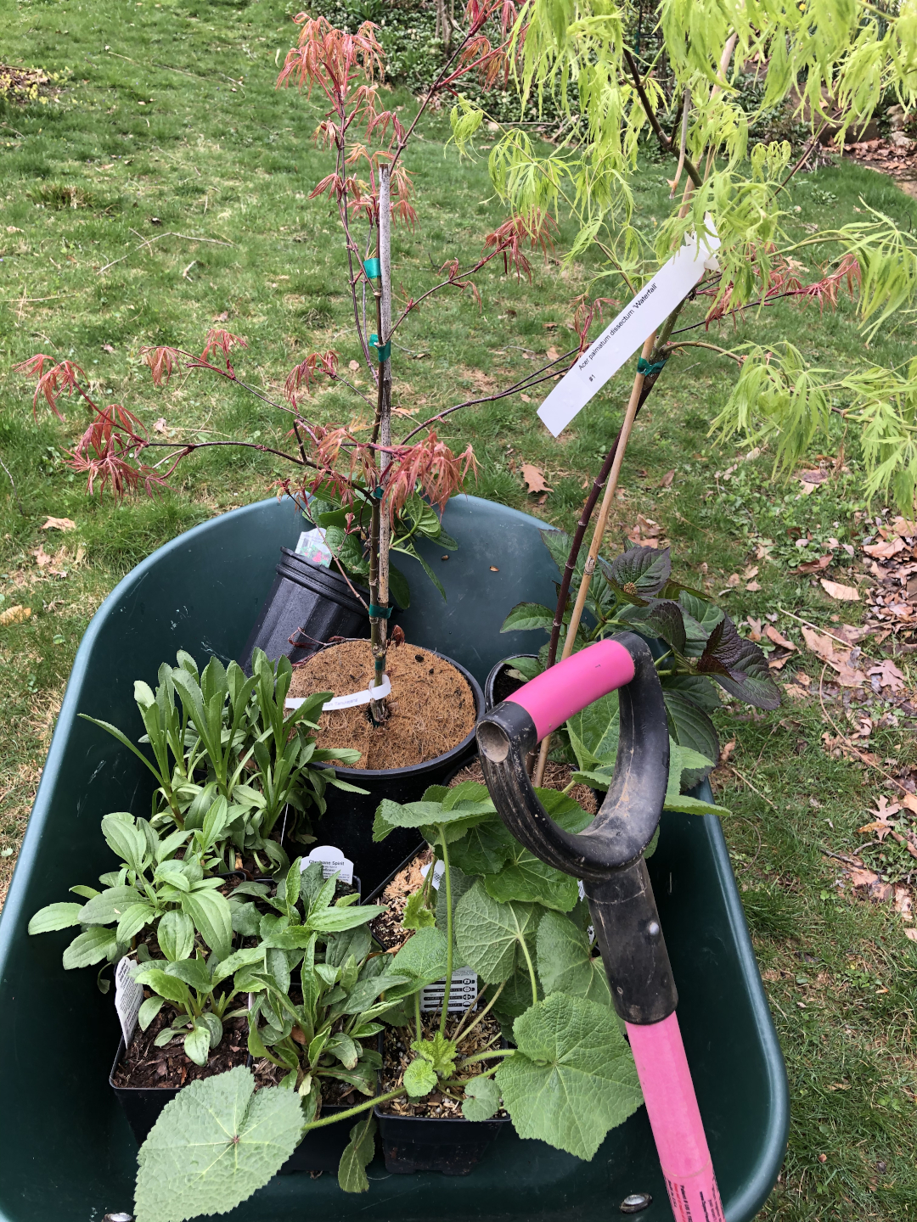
In this picture, how far from the camera is the bamboo stake at pixel [599, 533]? Round it.
Answer: I'd say 0.92 m.
Find the depth of the d-shaped handle grip. Round it.
Answer: Looks like 0.61 m.
Need to know the nearer one: the black nursery pot at pixel [394, 788] or the thin green stem at pixel [447, 929].
Answer: The thin green stem, it seems.
How far is the plant care label at pixel [628, 331] from where the picture was taken? Round it.
Answer: Somewhere near 0.75 m.
Camera distance of the small white plant tag at pixel [127, 996]? Round it.
Answer: Roughly 0.83 m from the viewpoint.
i need the depth for the point at [213, 938]
Round it.
Answer: The point at [213, 938] sits about 0.83 m away.
